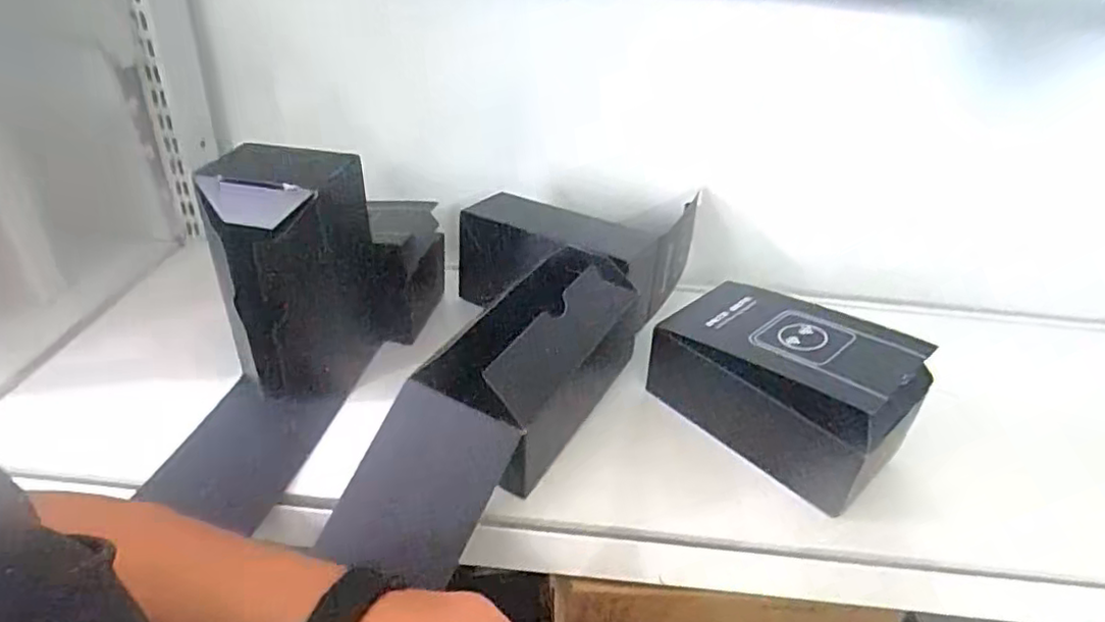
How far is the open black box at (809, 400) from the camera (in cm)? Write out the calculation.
Edge pixels: (668, 315), (888, 462)
Physical size ≈ 20.7 cm
Size in the image = sqrt((888 - 668)^2 + (462 - 315)^2) = 265 px
Focal length ≈ 660 px
Distance from the camera = focal length * physical size / size in the image = 660 * 20.7 / 265 = 51.6 cm
